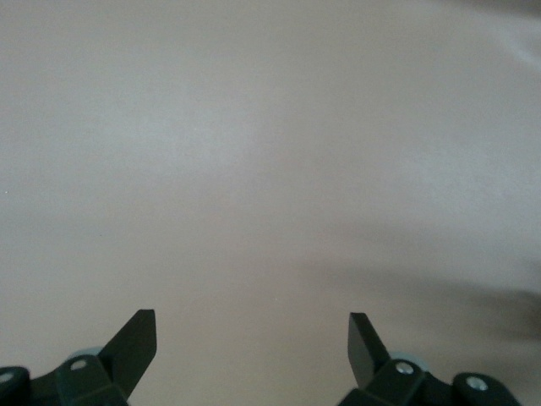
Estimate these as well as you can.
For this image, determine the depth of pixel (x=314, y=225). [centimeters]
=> 61 centimeters
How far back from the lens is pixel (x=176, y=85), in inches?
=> 24 inches
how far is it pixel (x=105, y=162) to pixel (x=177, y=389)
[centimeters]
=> 46 centimeters
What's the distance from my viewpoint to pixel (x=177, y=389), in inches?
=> 25 inches
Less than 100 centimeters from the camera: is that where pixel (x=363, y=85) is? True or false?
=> True
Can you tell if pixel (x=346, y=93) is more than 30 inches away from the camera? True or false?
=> False
